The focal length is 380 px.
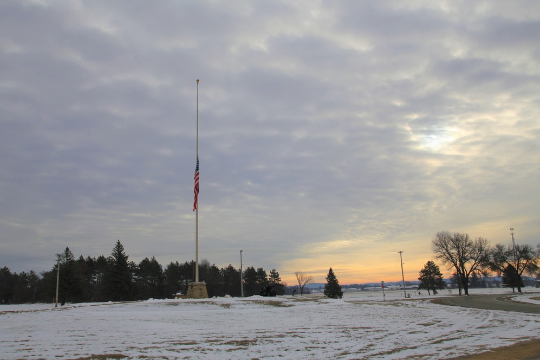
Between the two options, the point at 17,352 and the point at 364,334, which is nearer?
the point at 17,352

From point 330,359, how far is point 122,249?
67382 mm

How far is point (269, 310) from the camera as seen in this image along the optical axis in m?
32.5

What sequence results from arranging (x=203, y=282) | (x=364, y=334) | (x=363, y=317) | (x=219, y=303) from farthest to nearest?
(x=203, y=282)
(x=219, y=303)
(x=363, y=317)
(x=364, y=334)

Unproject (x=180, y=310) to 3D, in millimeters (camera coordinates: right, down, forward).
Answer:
(-7357, 10731, 31611)

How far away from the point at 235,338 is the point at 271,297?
2678cm

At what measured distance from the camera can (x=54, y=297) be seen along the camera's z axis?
214ft

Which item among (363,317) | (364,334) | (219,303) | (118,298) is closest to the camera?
(364,334)

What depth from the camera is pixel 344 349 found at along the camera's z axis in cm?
1582

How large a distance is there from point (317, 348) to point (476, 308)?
2656 cm

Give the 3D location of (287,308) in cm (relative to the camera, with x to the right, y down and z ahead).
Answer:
(162, 1165, 3475)

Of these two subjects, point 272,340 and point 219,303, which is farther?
point 219,303

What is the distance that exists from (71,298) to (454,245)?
233 ft

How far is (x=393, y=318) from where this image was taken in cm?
2768

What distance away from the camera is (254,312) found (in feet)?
101

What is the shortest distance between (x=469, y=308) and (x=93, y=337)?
1272 inches

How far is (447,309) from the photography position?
35.5 meters

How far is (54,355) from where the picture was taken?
1253 cm

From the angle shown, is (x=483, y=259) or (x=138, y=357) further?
(x=483, y=259)

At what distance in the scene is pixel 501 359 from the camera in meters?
13.4

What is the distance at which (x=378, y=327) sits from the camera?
2263cm

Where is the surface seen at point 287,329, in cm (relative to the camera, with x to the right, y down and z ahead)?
(97, 815, 2087)

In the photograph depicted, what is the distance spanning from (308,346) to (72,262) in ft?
219
